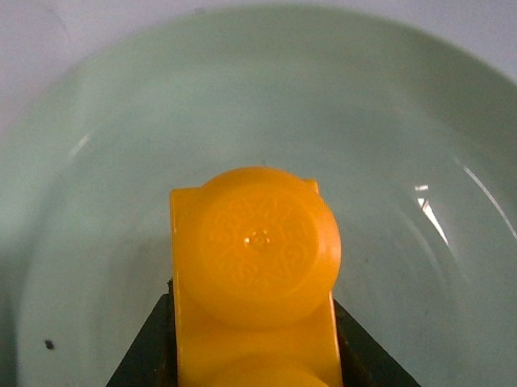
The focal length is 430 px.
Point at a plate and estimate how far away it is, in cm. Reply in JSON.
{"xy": [412, 134], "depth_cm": 12.9}
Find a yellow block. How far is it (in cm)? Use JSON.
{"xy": [256, 244], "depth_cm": 7.1}
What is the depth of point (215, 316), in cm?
7.4
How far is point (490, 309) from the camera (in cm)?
11.9
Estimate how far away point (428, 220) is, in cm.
12.6
